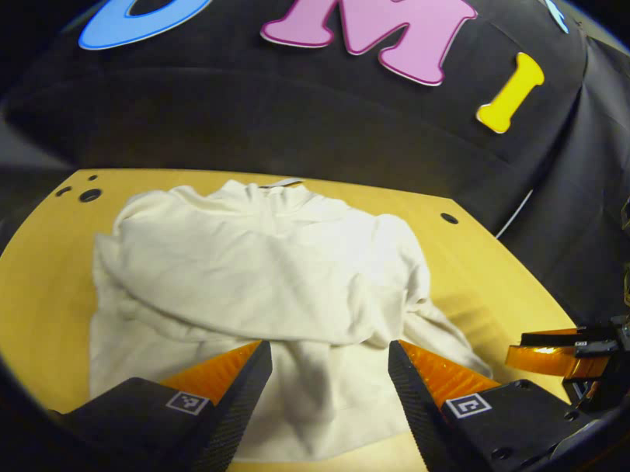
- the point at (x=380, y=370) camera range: 216 mm
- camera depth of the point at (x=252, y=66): 308 mm
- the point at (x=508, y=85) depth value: 338 mm
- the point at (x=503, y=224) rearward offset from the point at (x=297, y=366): 526 mm
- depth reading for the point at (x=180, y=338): 206 mm
